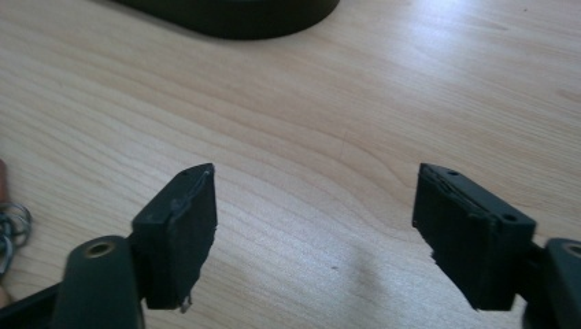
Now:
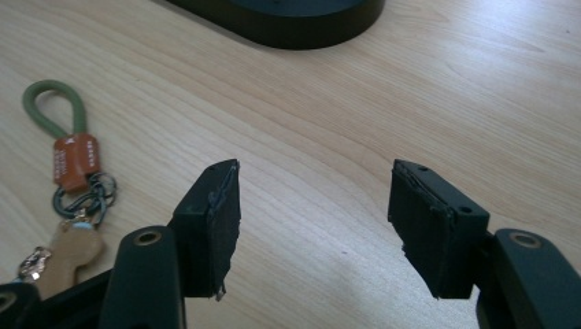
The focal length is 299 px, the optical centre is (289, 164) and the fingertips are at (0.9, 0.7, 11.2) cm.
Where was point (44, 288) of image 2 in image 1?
out of view
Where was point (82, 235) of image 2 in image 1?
out of view
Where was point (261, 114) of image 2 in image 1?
[217, 113]
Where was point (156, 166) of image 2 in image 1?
[88, 187]
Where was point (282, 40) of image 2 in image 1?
[236, 30]
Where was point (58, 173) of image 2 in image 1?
out of view
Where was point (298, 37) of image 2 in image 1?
[253, 26]
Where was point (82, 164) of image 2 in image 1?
out of view
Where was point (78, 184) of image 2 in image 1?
out of view
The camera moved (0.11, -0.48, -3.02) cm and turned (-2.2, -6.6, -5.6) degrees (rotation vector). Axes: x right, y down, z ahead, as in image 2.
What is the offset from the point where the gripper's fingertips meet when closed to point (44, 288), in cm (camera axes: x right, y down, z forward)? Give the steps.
In image 1: out of view, so can't triangulate
Depth by eye ≈ 15.2 cm
Right of the camera ≈ -12.6 cm
Down from the camera ≈ 6.4 cm
From the fingertips = (right, down, depth) - fingertips = (-12.6, 6.4, 15.2) - (0.9, 0.7, 11.2) = (-13.5, 5.7, 4.0) cm
Is that point where the fingertips would close? no
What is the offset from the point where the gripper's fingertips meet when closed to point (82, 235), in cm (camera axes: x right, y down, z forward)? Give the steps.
In image 1: out of view, so can't triangulate
Depth by eye ≈ 16.0 cm
Right of the camera = (x - centre x) * depth / focal length = (82 - 289) * 16.0 / 299 = -11.1 cm
Down from the camera = (y - centre y) * depth / focal length = (235 - 164) * 16.0 / 299 = 3.8 cm
From the fingertips = (right, down, depth) - fingertips = (-11.1, 3.8, 16.0) - (0.9, 0.7, 11.2) = (-12.0, 3.1, 4.8) cm
Is that point where the fingertips would close? no
